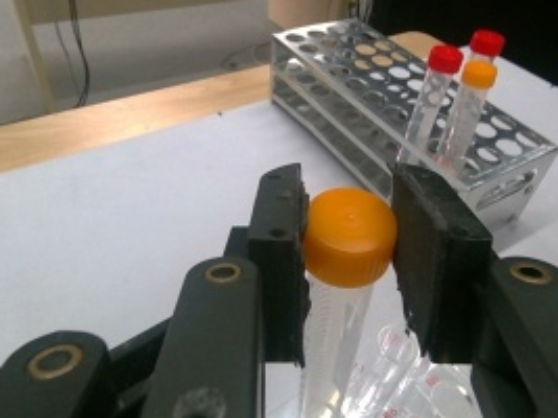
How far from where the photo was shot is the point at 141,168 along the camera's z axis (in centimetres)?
38.3

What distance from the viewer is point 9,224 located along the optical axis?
13.01 inches

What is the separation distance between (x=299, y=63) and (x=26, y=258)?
0.890 feet

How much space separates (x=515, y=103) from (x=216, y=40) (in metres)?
1.94

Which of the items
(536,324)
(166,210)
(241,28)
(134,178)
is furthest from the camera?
(241,28)

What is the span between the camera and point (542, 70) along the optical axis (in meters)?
1.12

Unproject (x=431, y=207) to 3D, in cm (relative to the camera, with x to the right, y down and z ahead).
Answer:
(2.9, 0.0, 8.4)

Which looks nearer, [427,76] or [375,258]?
[375,258]

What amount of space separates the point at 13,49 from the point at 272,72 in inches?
79.42

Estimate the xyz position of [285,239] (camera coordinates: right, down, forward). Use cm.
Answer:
(0.1, 0.5, 7.9)

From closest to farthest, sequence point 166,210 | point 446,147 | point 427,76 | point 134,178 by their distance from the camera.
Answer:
1. point 427,76
2. point 446,147
3. point 166,210
4. point 134,178

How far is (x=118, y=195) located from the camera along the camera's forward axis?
358 mm

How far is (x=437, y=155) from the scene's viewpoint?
11.76 inches

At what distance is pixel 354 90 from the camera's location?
35.7 cm

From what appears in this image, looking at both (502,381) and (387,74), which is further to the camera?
(387,74)

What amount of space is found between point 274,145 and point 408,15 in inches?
49.90

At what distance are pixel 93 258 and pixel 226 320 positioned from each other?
27.9 centimetres

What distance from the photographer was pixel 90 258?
12.34 inches

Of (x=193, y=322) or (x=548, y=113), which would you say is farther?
(x=548, y=113)

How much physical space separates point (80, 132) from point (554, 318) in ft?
1.51

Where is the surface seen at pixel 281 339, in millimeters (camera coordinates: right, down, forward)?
(0, 24, 85)

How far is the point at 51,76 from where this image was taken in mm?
1725

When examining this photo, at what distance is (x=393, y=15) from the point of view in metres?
1.46
